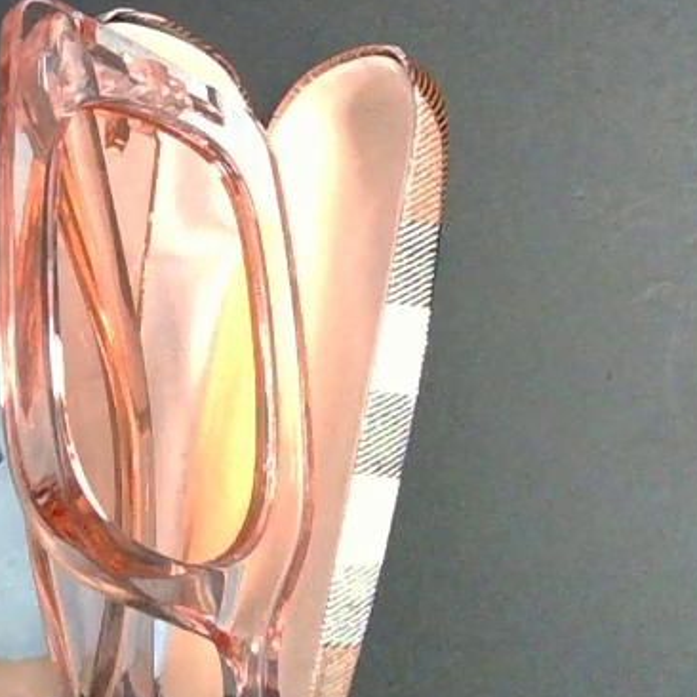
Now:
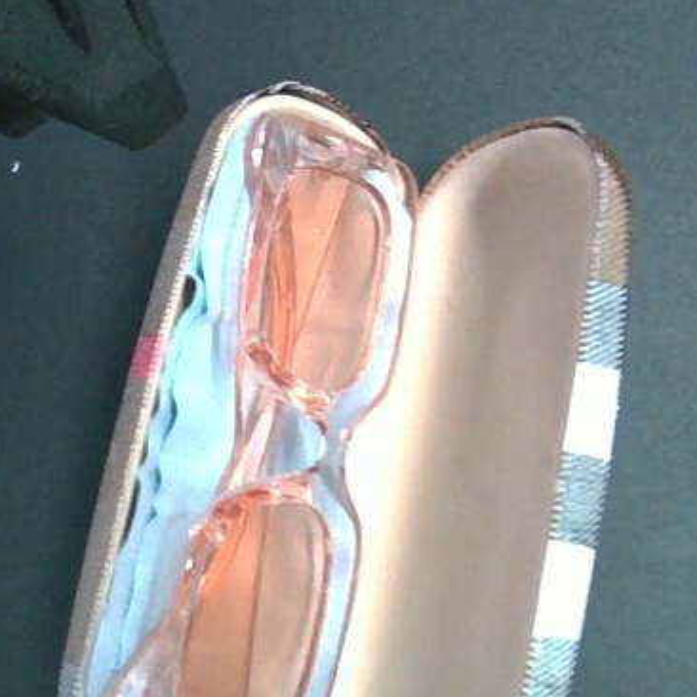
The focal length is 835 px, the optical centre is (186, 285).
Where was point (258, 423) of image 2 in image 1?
moved
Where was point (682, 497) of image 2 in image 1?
[520, 404]
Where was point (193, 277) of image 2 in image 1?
moved
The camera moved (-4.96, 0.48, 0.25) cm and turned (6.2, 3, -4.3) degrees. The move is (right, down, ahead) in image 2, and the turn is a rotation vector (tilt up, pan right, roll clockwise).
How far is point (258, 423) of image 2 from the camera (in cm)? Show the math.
Match in image 1: it moved, so can't triangulate
Depth by eye ≈ 18.3 cm
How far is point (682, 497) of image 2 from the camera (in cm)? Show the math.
Match in image 1: (520, 404)
Lens distortion: too large to triangulate
Depth by eye ≈ 18.8 cm
